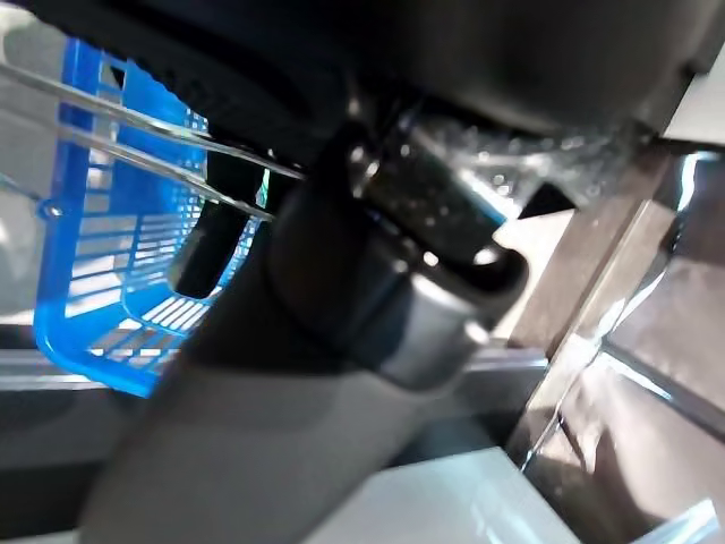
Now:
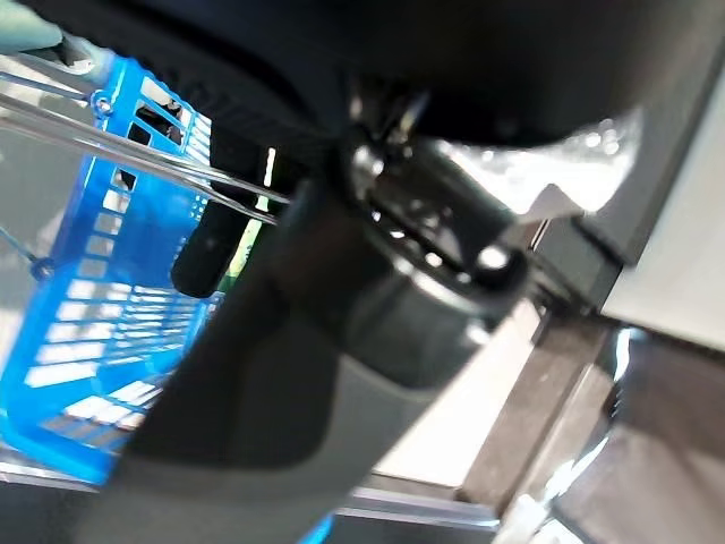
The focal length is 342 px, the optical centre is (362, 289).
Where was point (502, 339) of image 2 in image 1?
hidden
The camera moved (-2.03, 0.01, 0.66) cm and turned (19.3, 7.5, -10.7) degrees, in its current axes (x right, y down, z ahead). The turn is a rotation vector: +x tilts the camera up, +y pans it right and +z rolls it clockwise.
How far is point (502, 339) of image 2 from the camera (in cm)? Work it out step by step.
Same point in image 1: hidden, so can't triangulate
Depth by eye: about 88.0 cm
